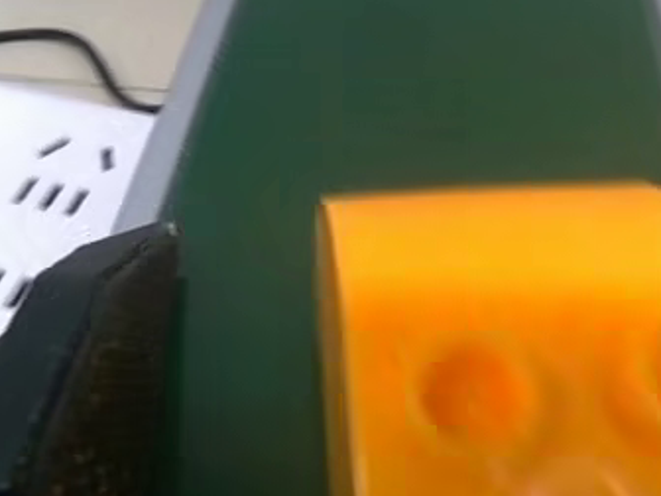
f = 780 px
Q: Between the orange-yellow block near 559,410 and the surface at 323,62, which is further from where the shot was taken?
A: Looks like the surface at 323,62.
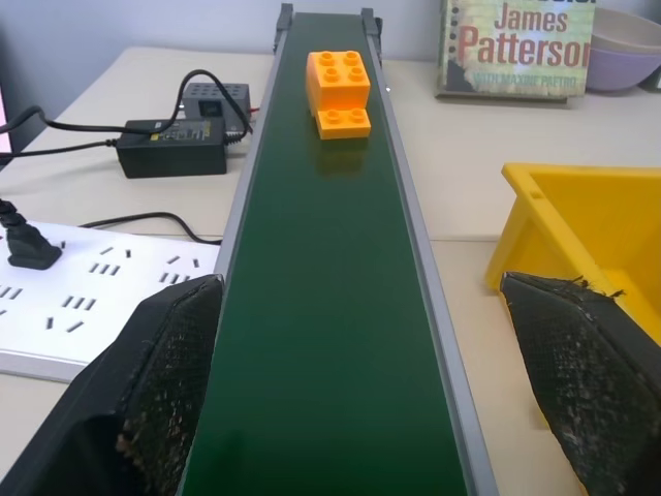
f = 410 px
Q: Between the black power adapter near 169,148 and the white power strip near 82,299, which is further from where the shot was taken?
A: Looks like the black power adapter.
